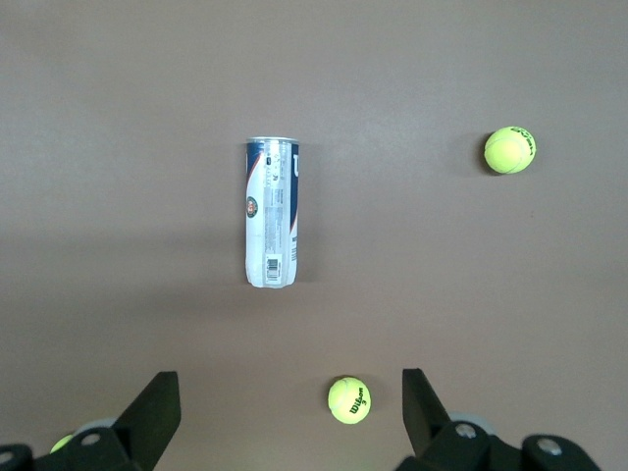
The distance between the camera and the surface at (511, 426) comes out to 64 centimetres.
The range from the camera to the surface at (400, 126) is 57 centimetres.
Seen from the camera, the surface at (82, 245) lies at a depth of 59 centimetres.
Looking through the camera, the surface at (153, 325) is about 61 centimetres away.
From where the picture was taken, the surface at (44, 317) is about 61 centimetres away.
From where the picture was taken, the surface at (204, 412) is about 64 centimetres away.
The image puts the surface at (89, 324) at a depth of 61 centimetres.
